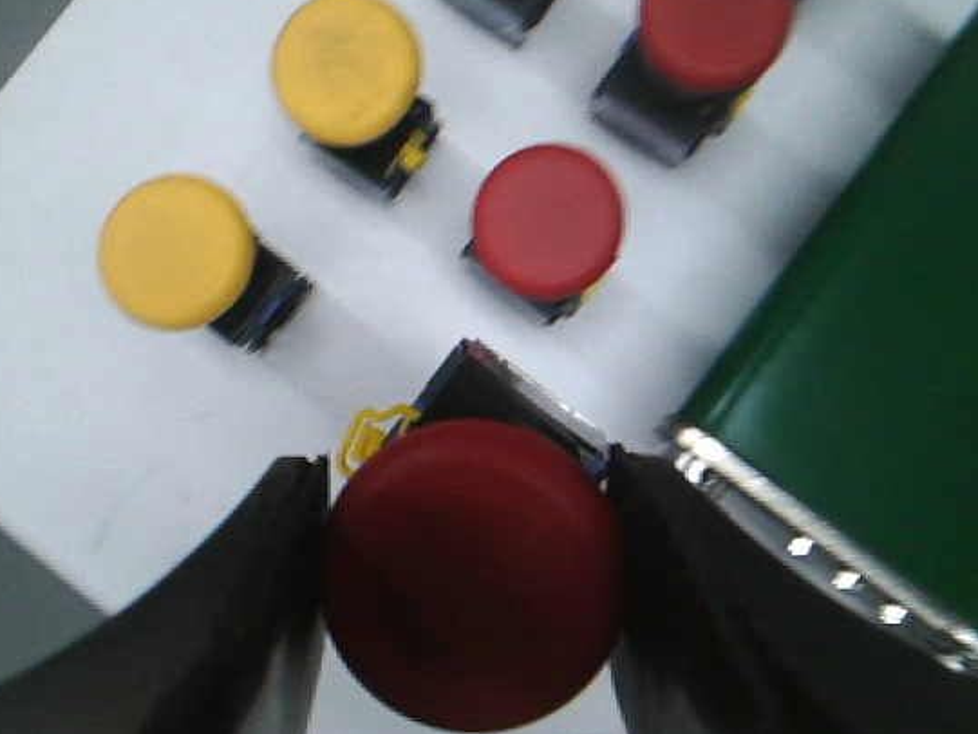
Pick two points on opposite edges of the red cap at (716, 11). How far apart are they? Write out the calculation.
True size: about 3.7 cm
Edges: (640, 11), (792, 11)
Apparent size = 792 - 640 = 152 px
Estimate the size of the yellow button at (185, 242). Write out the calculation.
True size: about 3.8 cm
Edges: (122, 306), (231, 198)
Apparent size = sqrt((231 - 122)^2 + (306 - 198)^2) = 153 px
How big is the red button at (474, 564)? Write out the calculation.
True size: about 3.6 cm
Edges: (460, 729), (488, 421)
Apparent size = sqrt((488 - 460)^2 + (729 - 421)^2) = 309 px
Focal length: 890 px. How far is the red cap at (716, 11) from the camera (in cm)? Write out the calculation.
Depth = focal length * true size / apparent size = 890 * 3.7 / 152 = 21.7 cm
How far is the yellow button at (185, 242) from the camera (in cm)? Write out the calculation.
Depth = focal length * true size / apparent size = 890 * 3.8 / 153 = 22.1 cm
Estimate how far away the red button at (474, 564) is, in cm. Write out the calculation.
Depth = focal length * true size / apparent size = 890 * 3.6 / 309 = 10.4 cm
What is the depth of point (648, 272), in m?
0.294
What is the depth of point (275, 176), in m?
0.299
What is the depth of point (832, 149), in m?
0.296
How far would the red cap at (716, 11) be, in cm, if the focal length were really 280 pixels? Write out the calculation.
Depth = focal length * true size / apparent size = 280 * 3.7 / 152 = 6.8 cm
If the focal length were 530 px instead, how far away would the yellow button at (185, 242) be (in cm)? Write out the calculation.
Depth = focal length * true size / apparent size = 530 * 3.8 / 153 = 13.2 cm
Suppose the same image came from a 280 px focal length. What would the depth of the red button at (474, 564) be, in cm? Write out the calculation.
Depth = focal length * true size / apparent size = 280 * 3.6 / 309 = 3.3 cm
